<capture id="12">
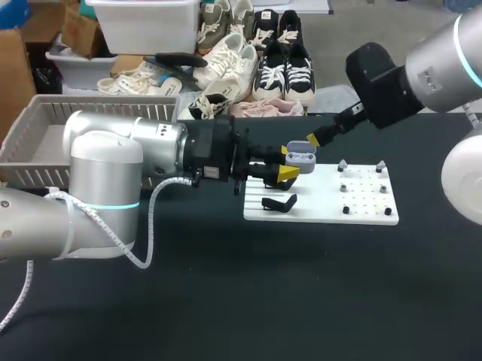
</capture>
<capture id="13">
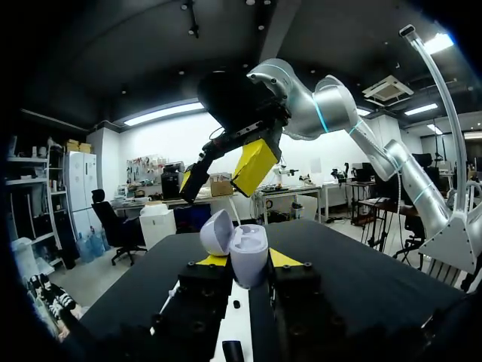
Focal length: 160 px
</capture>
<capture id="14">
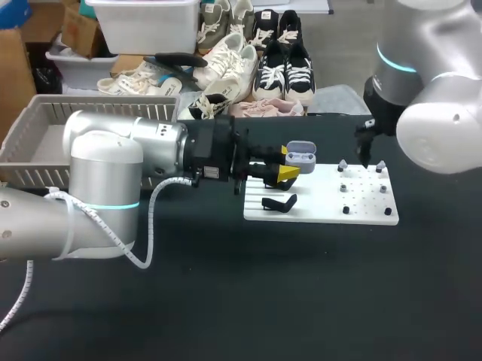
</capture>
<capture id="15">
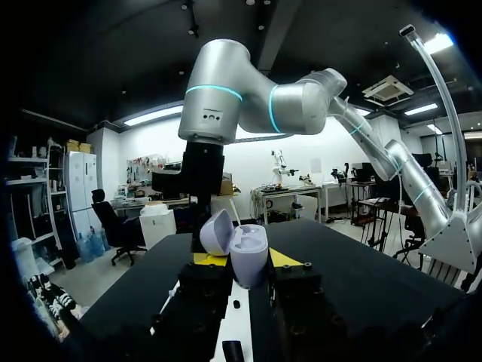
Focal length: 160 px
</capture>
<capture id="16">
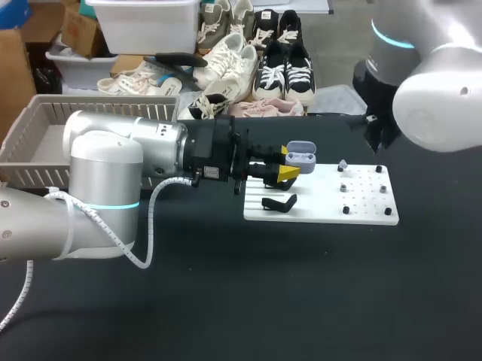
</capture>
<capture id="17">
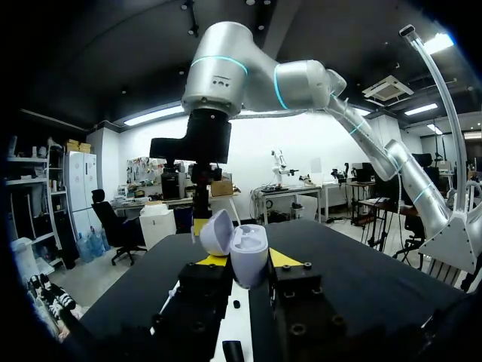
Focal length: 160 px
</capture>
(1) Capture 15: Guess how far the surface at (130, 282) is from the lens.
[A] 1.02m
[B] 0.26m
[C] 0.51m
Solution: [B] 0.26m
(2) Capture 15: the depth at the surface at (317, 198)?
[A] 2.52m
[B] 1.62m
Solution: [A] 2.52m
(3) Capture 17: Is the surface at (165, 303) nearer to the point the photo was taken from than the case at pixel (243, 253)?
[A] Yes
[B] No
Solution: [B] No
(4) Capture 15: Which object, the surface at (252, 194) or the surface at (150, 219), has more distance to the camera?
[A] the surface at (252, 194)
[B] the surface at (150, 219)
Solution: [A] the surface at (252, 194)
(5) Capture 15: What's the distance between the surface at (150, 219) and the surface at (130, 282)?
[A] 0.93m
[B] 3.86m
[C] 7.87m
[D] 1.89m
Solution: [D] 1.89m
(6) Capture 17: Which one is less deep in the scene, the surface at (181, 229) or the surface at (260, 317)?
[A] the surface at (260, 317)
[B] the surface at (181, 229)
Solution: [A] the surface at (260, 317)
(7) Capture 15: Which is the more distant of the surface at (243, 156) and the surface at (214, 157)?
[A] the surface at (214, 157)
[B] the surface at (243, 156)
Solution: [B] the surface at (243, 156)
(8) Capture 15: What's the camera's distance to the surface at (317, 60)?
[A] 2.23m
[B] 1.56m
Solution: [A] 2.23m
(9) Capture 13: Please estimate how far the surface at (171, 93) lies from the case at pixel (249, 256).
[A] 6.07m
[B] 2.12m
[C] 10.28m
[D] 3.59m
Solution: [D] 3.59m
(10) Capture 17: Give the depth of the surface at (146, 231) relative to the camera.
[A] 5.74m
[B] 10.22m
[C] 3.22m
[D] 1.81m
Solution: [D] 1.81m
